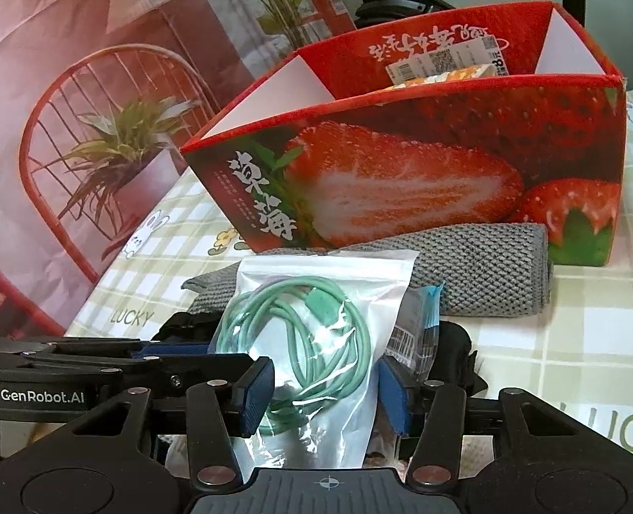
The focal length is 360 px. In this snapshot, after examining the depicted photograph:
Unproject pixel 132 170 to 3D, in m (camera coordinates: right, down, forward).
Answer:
(-0.345, -0.167, 0.615)

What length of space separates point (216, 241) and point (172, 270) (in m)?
0.067

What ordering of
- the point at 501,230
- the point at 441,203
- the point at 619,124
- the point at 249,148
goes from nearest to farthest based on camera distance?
the point at 619,124 → the point at 501,230 → the point at 441,203 → the point at 249,148

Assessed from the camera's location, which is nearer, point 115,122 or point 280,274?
point 280,274

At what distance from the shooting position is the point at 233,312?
17.9cm

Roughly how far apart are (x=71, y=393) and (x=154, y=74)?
0.673m

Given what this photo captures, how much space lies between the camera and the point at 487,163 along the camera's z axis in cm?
17.5

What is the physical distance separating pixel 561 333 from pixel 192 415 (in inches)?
7.71

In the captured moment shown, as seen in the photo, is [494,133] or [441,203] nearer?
[494,133]

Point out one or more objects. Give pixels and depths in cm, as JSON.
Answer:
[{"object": "blue-edged packet", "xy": [416, 327], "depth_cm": 16.3}, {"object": "red strawberry box", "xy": [416, 175], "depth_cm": 20.4}, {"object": "grey knit cloth", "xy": [479, 268], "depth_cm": 18.9}]

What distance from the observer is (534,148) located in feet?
0.508

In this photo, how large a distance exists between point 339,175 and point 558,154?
0.133 metres

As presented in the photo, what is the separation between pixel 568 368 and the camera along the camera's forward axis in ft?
0.519

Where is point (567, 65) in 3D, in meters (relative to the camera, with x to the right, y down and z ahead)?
(0.175, -0.140, 0.188)

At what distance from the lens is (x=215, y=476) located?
5.2 cm

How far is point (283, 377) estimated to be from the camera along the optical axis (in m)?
0.151

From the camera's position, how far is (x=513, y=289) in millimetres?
176

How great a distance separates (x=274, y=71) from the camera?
368 mm
